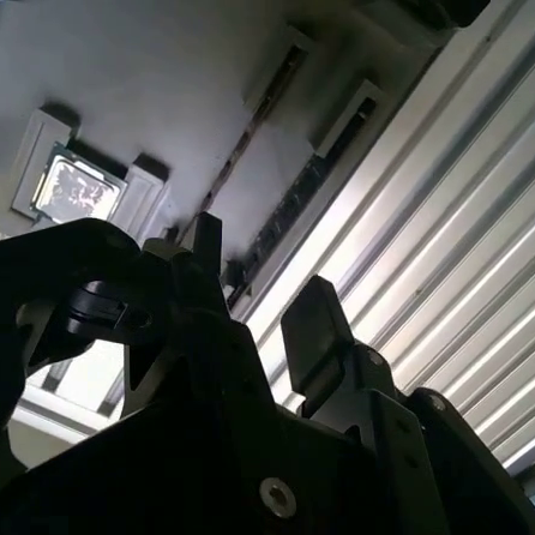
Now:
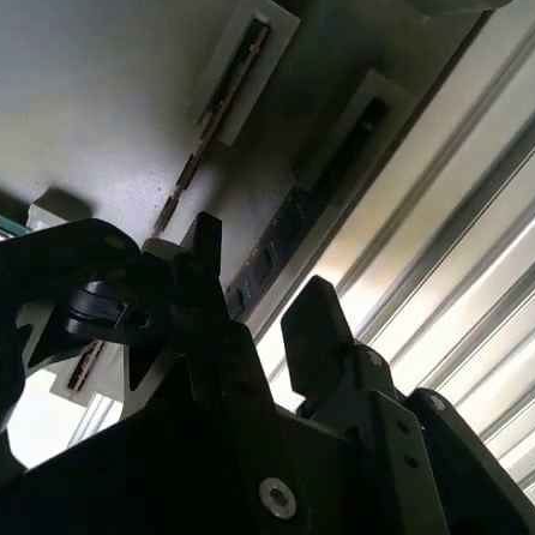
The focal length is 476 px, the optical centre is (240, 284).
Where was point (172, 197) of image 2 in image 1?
[230, 161]
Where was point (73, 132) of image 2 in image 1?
[162, 115]
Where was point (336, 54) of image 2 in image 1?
[343, 68]
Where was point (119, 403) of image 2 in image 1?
hidden
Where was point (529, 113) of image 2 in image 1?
[472, 111]
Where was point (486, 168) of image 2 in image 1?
[443, 149]
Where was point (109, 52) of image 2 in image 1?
[192, 62]
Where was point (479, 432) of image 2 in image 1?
[441, 352]
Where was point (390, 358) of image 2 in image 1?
[375, 290]
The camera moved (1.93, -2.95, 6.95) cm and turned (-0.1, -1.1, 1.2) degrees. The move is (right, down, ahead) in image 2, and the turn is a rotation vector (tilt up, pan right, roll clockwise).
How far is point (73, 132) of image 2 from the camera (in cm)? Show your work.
Same point in image 1: (162, 115)
Lens distortion: small
Without the rotation = (162, 115) rotated by (0.1, 1.1, -1.2) degrees = (168, 116)
Parallax in x = 168 - 73 = 95 px
Pixels from centre = 168 - 240 = -72 px
Depth = (focal length · move right - pixels from centre · move ahead) / parallax = (476 · 1.93 - (-72) · 6.95) / 95 = (918.68 - (-500.4)) / 95 = 1419.08 / 95 = 14.9 cm
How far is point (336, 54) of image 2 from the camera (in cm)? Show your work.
Same point in image 1: (343, 68)
Lens distortion: small
Without the rotation = (343, 68) rotated by (0.1, 1.1, -1.2) degrees = (348, 64)
Parallax in x = 348 - 336 = 12 px
Pixels from centre = 348 - 240 = 108 px
Depth = (focal length · move right - pixels from centre · move ahead) / parallax = (476 · 1.93 - 108 · 6.95) / 12 = (918.68 - 750.6) / 12 = 168.08 / 12 = 14.0 cm
